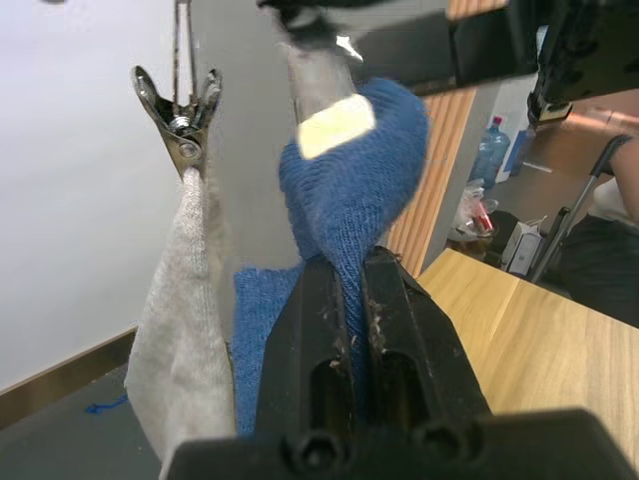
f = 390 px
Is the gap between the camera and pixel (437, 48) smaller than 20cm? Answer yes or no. Yes
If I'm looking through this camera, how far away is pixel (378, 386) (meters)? About 0.066m
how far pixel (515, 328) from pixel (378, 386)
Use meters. About 0.404m
